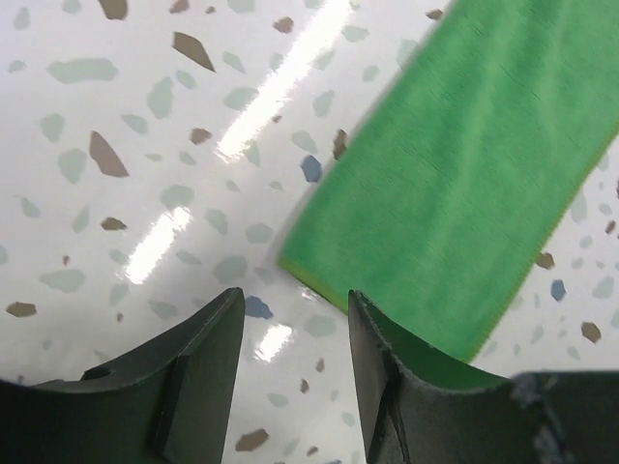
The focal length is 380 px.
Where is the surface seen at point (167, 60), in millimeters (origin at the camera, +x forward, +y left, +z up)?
(201, 80, 94)

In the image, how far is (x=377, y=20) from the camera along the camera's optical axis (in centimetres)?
22.1

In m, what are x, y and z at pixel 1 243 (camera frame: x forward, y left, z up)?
(0.195, 0.164, -0.004)

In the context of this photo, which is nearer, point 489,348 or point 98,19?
point 98,19

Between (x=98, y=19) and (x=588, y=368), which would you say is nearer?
(x=98, y=19)

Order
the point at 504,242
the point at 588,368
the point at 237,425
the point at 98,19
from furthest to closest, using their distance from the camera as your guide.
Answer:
the point at 588,368 > the point at 504,242 > the point at 237,425 > the point at 98,19

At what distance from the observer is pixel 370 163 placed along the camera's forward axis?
0.738 feet

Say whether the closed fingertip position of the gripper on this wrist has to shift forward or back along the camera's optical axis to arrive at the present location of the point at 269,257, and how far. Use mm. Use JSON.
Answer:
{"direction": "forward", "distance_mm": 75}

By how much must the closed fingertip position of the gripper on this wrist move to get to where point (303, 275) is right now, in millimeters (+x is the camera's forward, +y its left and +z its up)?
(75, -1, 0)

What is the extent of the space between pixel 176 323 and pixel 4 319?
0.088 m

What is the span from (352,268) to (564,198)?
15.9 cm

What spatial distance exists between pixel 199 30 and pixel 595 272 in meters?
0.307

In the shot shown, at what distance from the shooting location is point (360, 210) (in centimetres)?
22.7

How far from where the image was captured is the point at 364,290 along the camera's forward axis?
0.768 ft

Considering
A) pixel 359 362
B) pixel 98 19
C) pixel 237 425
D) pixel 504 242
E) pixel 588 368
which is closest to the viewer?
pixel 359 362

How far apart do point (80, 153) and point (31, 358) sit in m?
0.115

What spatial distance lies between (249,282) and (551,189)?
0.211 meters

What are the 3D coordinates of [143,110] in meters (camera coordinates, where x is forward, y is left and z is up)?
(0.201, 0.093, 0.067)

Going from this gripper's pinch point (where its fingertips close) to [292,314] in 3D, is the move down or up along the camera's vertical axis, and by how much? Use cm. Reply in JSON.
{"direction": "down", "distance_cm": 2.4}

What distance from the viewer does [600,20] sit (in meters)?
0.247

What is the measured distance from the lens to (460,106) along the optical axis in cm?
23.2

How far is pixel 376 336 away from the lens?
0.314ft

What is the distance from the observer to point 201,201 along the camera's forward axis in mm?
212

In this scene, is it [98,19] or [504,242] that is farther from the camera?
[504,242]

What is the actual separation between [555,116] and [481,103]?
0.058 meters

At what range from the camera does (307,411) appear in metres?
0.238

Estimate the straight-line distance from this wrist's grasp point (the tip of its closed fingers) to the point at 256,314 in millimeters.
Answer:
85
